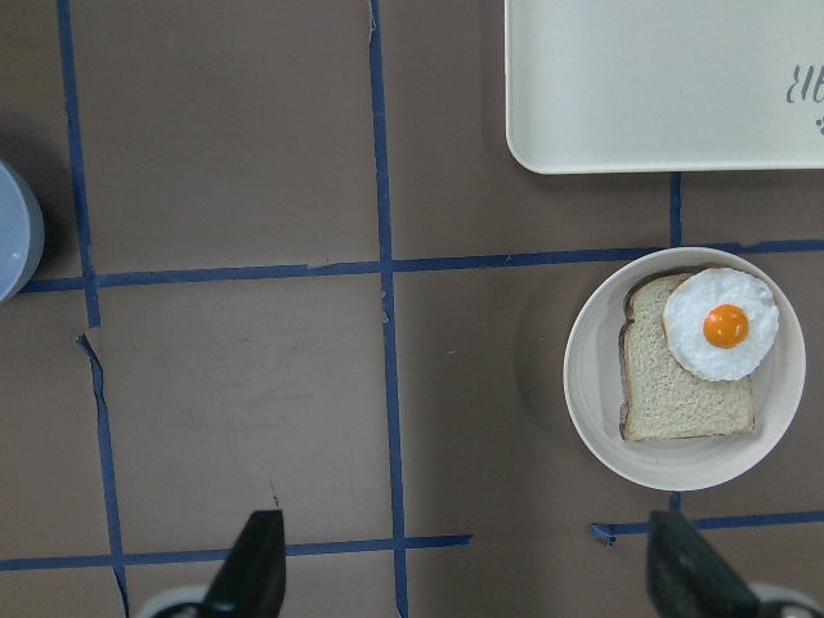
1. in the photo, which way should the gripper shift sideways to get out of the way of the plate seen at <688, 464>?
left
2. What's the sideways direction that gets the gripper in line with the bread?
right
